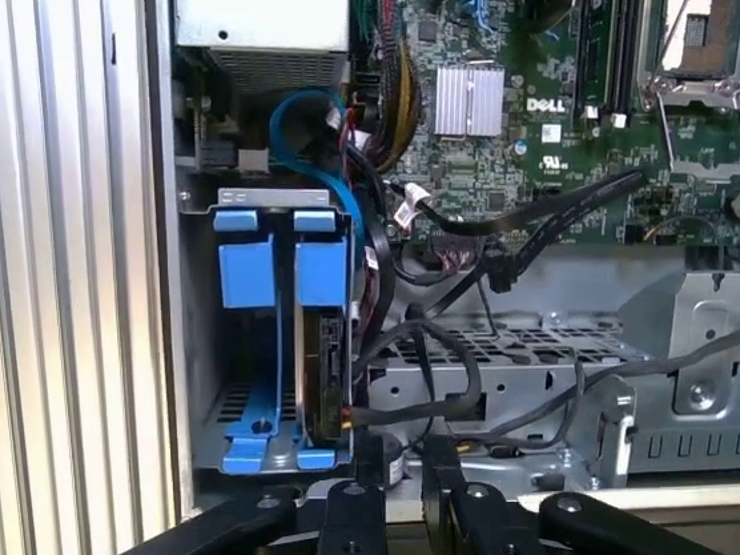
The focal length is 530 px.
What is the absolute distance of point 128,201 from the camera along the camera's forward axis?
1.152ft

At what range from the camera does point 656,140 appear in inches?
14.40

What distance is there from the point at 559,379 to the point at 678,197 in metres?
0.178

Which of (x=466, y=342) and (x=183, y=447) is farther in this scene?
(x=466, y=342)

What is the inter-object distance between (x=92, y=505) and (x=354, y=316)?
0.872 ft

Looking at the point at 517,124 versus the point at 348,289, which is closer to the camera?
the point at 348,289

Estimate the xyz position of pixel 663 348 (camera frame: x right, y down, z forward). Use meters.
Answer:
(0.172, 0.041, 0.307)

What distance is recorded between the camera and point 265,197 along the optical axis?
8.31 inches

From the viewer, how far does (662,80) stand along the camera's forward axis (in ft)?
1.163

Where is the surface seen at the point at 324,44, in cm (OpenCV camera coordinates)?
(-1.7, -8.6, 19.6)

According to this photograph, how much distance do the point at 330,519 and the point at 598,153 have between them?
335 millimetres

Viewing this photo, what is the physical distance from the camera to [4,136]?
335 mm

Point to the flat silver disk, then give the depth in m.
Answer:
(330, 370), 0.230 m

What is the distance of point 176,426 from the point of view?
0.688 feet

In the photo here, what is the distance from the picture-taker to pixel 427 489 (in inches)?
5.58

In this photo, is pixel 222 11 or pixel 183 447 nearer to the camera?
pixel 222 11

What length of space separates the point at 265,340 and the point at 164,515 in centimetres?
16.1

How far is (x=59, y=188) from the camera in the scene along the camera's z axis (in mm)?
344
